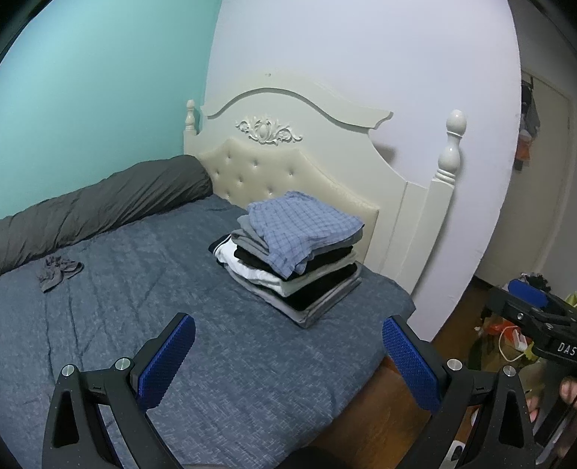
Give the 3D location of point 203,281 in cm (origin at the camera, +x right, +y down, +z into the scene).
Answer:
(-26.1, 14.1, 66.1)

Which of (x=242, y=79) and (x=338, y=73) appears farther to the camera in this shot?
(x=242, y=79)

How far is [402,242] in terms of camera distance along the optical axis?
649mm

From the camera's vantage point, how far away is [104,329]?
41.9cm

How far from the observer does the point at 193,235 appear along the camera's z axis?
0.88 metres

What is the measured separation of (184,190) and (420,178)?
3.396 feet

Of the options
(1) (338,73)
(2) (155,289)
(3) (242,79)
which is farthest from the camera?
(3) (242,79)

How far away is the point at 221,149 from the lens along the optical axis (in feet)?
3.48

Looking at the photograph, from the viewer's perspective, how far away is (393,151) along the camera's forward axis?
0.67 metres

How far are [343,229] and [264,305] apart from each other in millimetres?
282

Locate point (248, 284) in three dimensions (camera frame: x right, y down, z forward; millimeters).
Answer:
(-110, 136, 616)

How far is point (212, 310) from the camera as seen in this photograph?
1.835 ft

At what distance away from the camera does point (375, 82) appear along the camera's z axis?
615 millimetres

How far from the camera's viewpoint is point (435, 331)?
0.71 meters

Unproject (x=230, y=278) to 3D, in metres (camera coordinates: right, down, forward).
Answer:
(-0.176, 0.133, 0.680)

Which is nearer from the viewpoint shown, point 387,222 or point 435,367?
point 435,367

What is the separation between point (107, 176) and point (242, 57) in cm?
100.0

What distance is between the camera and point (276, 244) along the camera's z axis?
40.0 centimetres

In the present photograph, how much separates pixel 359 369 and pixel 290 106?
2.762 feet

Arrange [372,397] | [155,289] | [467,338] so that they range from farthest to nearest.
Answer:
[467,338], [372,397], [155,289]

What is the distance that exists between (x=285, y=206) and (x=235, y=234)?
6.06 inches

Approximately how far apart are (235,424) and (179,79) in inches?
64.09

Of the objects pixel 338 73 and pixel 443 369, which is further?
pixel 338 73
